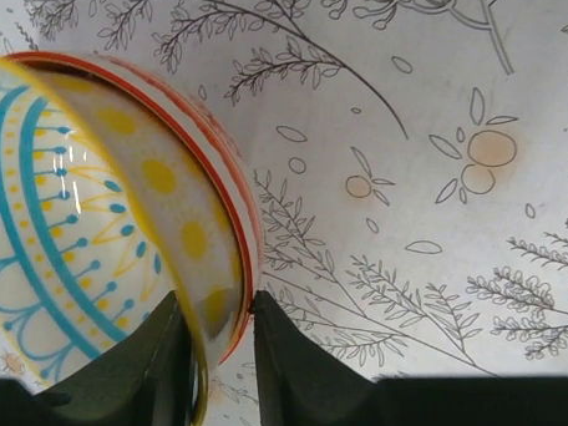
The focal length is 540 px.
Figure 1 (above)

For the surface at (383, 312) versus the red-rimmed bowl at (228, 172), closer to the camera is the red-rimmed bowl at (228, 172).
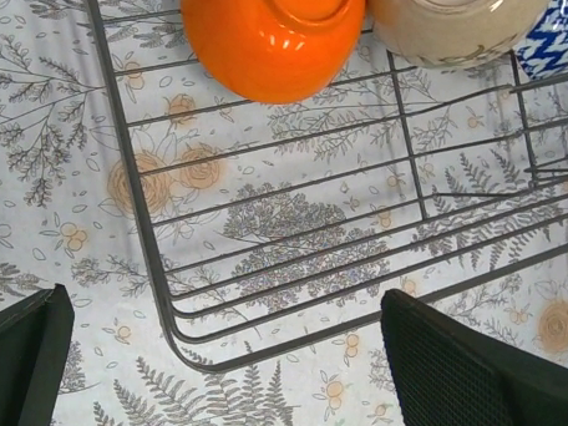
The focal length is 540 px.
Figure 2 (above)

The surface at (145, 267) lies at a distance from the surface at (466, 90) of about 11 inches.
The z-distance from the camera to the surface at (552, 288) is 18 inches.
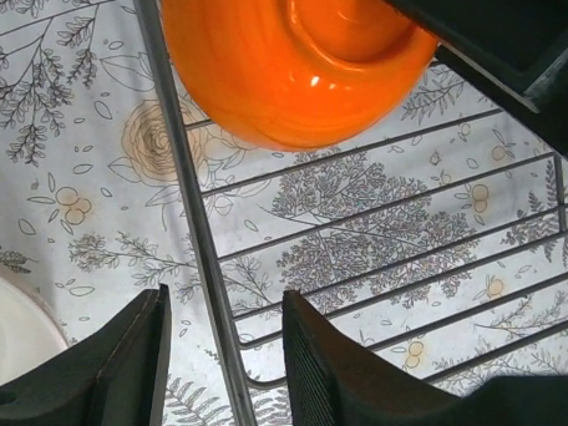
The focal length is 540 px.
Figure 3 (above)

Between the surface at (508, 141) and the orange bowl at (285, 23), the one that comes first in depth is the orange bowl at (285, 23).
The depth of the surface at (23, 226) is 9 inches.
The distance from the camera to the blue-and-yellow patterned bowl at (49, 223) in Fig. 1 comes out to 7 inches.
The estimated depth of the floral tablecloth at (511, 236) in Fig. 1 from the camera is 7 inches.
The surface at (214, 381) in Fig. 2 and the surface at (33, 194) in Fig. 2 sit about 7 inches from each other.
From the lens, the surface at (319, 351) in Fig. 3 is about 4 inches away.
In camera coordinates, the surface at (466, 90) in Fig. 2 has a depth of 17 inches.
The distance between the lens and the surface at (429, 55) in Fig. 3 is 8 inches.
